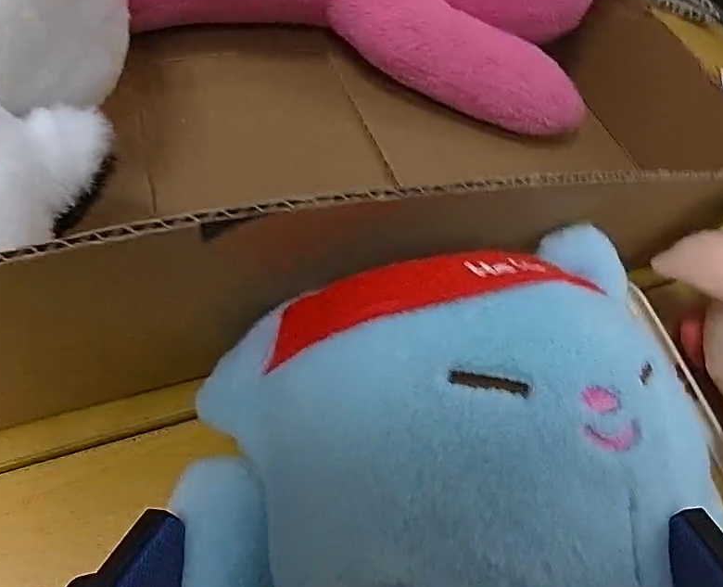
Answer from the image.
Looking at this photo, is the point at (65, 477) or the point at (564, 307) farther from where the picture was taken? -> the point at (65, 477)
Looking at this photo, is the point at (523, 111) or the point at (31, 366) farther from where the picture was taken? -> the point at (523, 111)
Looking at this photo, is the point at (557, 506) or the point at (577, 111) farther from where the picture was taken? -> the point at (577, 111)
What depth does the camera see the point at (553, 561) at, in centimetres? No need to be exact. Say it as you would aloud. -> nine centimetres
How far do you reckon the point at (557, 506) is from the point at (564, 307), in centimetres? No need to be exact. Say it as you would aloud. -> four centimetres
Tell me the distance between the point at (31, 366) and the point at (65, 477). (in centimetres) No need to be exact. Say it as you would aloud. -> four centimetres
